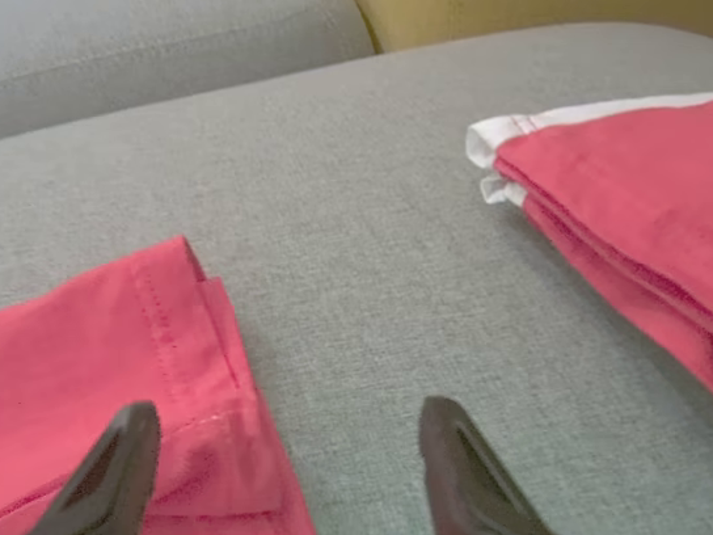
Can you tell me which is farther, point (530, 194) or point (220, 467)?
point (530, 194)

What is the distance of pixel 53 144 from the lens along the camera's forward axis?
320 millimetres

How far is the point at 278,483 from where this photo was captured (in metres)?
0.147

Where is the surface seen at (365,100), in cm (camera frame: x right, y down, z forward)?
(0.3, -7.9, 32.9)

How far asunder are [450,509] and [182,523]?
0.281ft

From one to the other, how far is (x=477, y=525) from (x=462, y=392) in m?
0.106

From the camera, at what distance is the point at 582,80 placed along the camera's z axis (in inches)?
13.23

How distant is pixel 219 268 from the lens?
0.746 feet

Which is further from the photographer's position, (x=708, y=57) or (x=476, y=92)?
(x=708, y=57)

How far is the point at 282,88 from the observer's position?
35.5cm

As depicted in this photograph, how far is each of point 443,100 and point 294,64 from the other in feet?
0.808

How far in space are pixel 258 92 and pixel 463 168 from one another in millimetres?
130

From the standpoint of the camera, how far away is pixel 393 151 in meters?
0.284

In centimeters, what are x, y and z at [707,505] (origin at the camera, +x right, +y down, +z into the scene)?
(8.6, 5.8, 16.1)

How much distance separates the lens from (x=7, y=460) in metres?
0.150

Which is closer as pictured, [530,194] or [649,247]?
[649,247]

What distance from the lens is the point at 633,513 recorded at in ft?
0.521

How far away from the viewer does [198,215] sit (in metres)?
0.253

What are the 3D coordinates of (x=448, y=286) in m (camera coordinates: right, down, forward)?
(0.030, 0.007, 0.217)

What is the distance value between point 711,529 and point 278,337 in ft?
0.410

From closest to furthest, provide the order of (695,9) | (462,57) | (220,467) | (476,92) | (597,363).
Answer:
(220,467) < (597,363) < (476,92) < (462,57) < (695,9)

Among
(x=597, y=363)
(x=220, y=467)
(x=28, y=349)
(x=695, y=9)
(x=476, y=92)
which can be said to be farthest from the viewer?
(x=695, y=9)

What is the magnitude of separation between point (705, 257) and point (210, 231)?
15.9 cm
